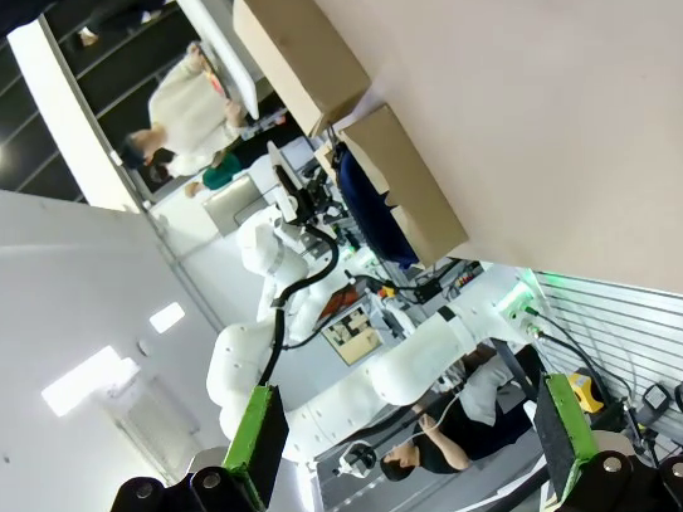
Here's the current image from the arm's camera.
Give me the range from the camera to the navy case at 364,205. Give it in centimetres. Close to 68.4cm.
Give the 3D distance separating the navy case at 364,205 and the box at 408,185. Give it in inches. Roughly 3.0in.
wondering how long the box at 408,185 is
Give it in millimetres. 237mm end to end.
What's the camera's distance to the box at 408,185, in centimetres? I'd estimate 65.4cm.
